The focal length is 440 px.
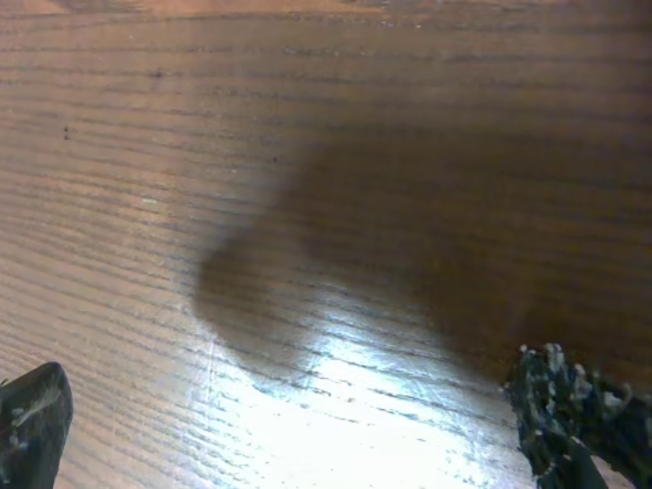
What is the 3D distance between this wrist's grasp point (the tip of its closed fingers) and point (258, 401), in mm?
29

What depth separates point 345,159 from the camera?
0.11 m

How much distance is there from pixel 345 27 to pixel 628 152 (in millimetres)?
65

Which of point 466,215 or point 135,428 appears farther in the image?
point 135,428

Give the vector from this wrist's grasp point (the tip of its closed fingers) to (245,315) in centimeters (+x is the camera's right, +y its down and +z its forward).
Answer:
(-1.2, -1.5, 2.5)

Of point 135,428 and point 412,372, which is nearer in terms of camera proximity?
point 412,372

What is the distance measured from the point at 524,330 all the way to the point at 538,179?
0.107 ft

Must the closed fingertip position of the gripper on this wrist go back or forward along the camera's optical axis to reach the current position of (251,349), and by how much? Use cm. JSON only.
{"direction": "forward", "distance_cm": 2.6}

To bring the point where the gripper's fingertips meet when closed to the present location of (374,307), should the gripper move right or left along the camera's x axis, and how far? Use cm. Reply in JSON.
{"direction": "right", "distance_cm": 2.2}

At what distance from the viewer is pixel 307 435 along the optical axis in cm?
11.8

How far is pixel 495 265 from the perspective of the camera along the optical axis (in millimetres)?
101

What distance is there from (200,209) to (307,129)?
0.04 meters

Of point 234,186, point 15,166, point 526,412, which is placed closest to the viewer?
point 526,412

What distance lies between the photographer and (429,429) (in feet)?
0.36

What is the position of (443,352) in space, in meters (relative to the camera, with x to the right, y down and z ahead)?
(0.027, 0.025, 0.106)

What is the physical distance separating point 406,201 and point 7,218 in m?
0.13

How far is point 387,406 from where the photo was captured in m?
0.11

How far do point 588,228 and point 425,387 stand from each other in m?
0.05

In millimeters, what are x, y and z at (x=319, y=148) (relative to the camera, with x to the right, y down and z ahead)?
(-2, -24, 109)

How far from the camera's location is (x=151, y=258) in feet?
0.41

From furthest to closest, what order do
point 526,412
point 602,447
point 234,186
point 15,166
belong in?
point 15,166, point 234,186, point 526,412, point 602,447

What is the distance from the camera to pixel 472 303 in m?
0.10

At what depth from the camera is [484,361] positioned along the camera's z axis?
0.10 m

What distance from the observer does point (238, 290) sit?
0.12 meters

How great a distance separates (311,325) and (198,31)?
84 mm

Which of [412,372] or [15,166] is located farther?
[15,166]

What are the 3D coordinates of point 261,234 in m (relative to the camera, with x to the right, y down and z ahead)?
(-0.017, -0.003, 0.116)
